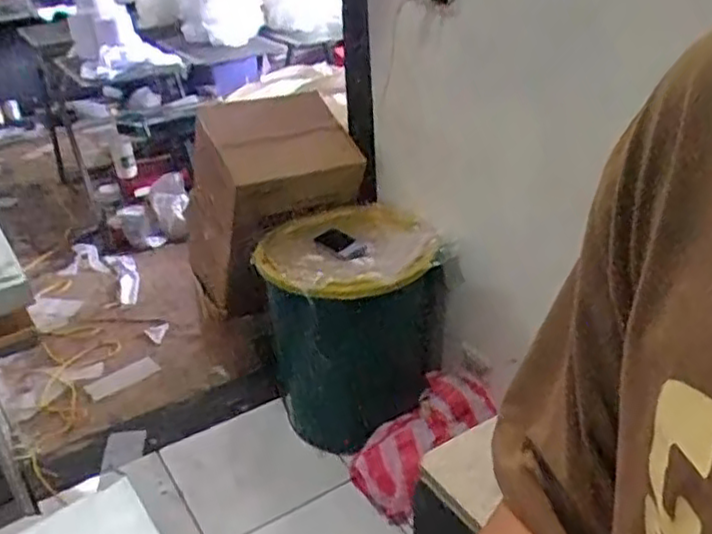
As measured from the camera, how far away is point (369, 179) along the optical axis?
1.766 m

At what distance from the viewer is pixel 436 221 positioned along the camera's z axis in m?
1.733

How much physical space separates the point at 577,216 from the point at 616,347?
1.472m

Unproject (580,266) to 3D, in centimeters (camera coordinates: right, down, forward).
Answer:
(11.6, 0.0, 36.3)

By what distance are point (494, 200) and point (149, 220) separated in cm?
160.9

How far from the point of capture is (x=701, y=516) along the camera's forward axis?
25.0cm

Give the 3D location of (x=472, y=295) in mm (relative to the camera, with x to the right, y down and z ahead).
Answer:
(285, 70, 1721)

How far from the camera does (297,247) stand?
1676 mm

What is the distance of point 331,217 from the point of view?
1722mm

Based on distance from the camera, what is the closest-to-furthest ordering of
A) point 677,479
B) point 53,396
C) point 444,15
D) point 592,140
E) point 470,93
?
point 677,479
point 444,15
point 470,93
point 592,140
point 53,396

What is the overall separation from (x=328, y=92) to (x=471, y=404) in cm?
88.4

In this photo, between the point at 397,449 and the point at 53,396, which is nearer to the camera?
the point at 397,449

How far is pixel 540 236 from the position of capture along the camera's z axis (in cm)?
173.1

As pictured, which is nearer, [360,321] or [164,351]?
[360,321]

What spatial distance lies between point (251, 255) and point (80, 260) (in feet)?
4.512

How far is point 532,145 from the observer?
176.4 cm

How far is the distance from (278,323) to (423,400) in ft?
1.281

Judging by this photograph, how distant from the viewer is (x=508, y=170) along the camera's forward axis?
1769 millimetres

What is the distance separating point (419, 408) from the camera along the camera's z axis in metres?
1.653

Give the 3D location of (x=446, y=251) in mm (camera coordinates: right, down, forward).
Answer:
(208, -36, 1613)

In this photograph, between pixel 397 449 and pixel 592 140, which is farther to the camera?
pixel 592 140

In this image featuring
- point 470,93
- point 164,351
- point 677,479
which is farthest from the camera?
point 164,351

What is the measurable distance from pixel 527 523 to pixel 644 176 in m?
0.215
